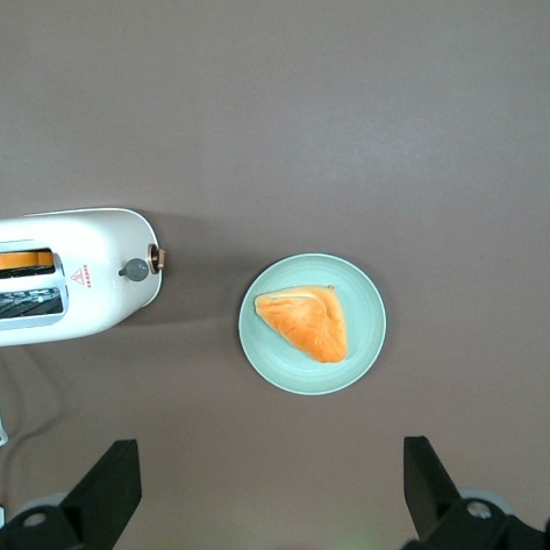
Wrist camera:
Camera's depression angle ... 80°
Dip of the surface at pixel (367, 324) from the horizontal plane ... 10°
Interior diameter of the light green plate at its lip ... 18.3 cm
